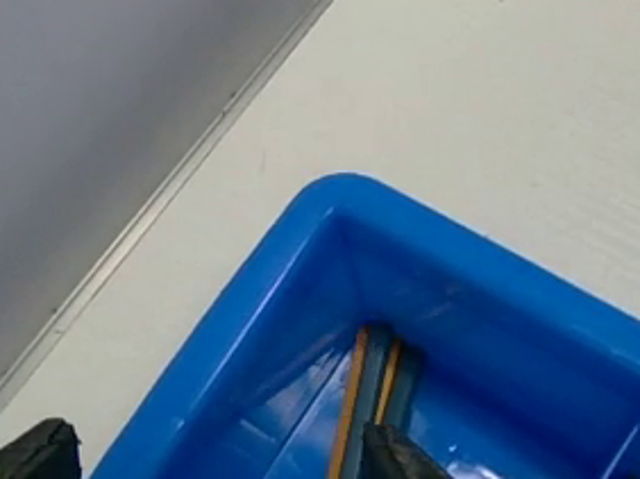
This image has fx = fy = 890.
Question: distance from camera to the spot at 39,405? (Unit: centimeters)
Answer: about 28.9 centimeters

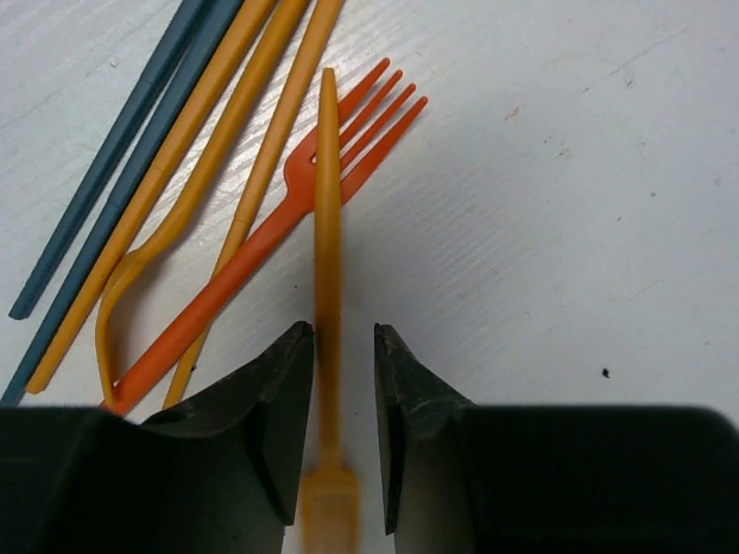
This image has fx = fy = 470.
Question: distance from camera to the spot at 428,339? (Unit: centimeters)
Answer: about 16.2 centimeters

